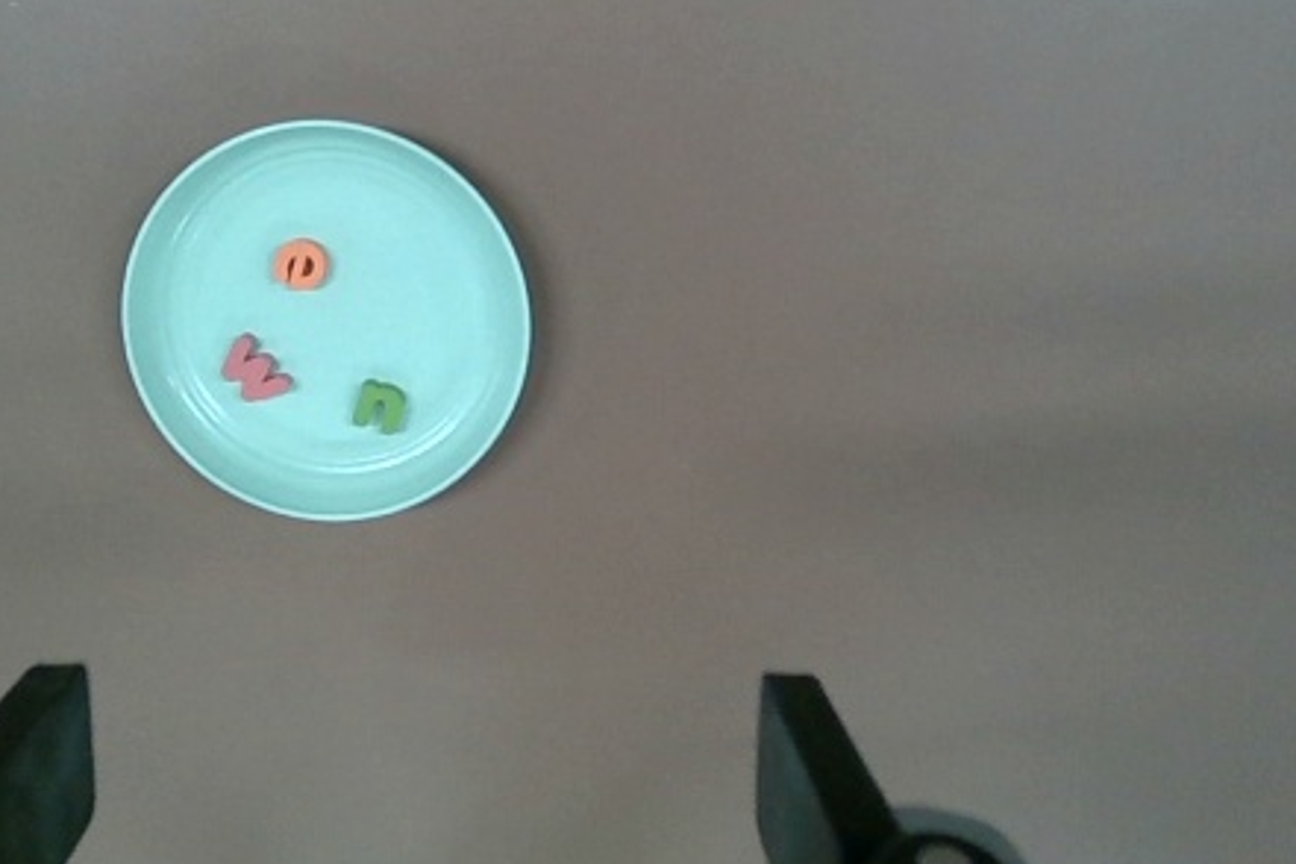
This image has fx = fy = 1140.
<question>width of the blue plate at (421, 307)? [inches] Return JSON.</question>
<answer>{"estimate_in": 7.8}</answer>
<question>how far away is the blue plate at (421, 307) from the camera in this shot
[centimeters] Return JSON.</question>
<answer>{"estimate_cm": 56.0}</answer>
